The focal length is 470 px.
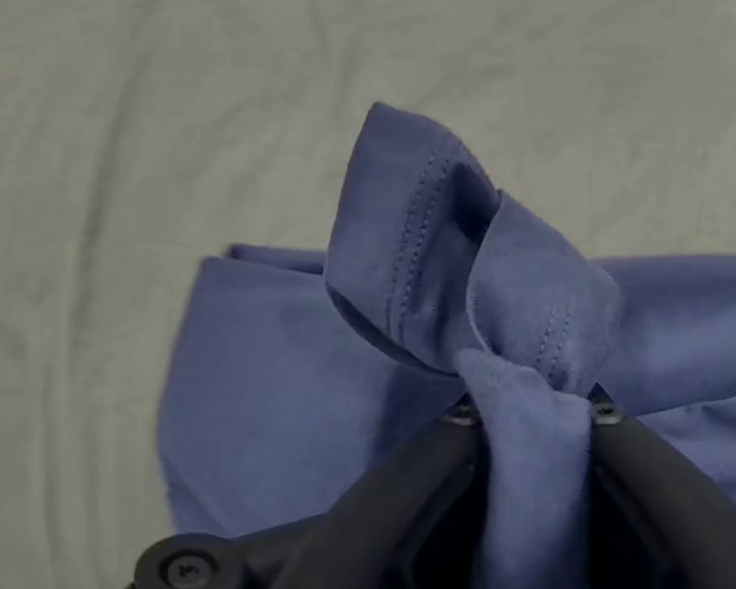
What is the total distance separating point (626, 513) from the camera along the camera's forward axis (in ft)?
0.215

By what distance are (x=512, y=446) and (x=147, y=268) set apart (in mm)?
159

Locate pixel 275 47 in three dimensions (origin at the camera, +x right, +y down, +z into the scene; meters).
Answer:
(-0.052, -0.114, 0.205)

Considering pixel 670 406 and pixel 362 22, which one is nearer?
pixel 670 406

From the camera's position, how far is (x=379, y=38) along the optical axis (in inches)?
7.89

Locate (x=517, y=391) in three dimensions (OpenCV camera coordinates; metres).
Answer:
(0.028, 0.020, 0.089)

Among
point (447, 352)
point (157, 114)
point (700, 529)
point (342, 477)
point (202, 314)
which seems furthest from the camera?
point (157, 114)

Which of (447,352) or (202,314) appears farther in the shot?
(202,314)

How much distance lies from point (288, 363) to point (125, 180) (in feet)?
0.370

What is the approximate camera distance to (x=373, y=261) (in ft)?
0.319

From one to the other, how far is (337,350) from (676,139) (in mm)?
178

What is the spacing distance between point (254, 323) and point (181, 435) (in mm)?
52

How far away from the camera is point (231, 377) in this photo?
170 mm

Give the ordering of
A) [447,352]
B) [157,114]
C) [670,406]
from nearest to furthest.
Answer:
[447,352] → [670,406] → [157,114]

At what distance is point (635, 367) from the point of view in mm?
136

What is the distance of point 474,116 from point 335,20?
0.089m

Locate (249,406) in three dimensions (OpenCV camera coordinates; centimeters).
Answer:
(-4.4, 4.1, 16.6)

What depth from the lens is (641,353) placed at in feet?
0.449

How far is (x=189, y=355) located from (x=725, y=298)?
205 mm

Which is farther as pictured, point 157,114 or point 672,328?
point 157,114

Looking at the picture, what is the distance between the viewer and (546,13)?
196 millimetres

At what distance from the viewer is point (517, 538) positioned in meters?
0.081

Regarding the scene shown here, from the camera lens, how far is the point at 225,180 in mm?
191
